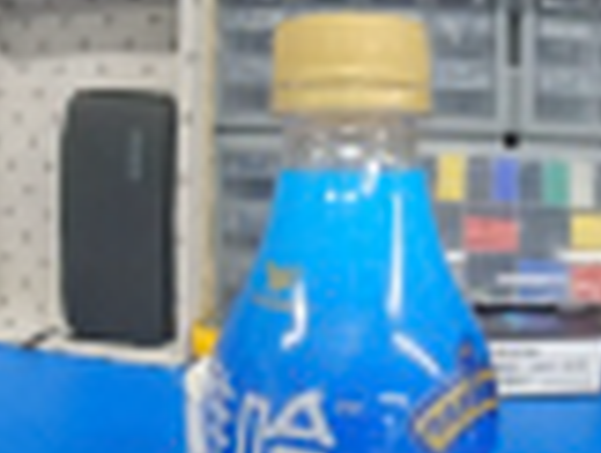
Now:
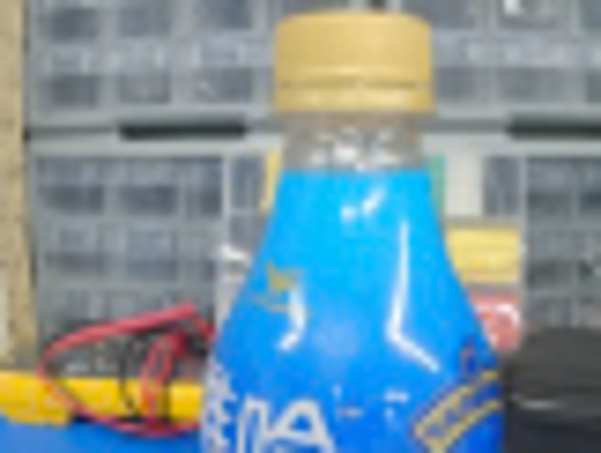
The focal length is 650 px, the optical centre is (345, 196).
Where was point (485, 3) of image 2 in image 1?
[592, 48]
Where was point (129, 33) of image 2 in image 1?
hidden
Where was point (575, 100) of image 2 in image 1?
out of view
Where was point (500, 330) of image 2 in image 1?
out of view
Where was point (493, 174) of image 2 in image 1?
out of view
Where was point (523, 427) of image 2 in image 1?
out of view
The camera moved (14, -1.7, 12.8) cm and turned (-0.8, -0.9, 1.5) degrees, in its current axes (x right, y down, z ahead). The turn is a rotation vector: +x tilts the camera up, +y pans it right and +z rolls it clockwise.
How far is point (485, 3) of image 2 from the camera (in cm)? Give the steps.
Match in image 1: (592, 48)
Lens distortion: too large to triangulate
Estimated depth ≈ 44.3 cm
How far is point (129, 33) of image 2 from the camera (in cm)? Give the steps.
Match in image 1: hidden, so can't triangulate
Estimated depth ≈ 46.4 cm
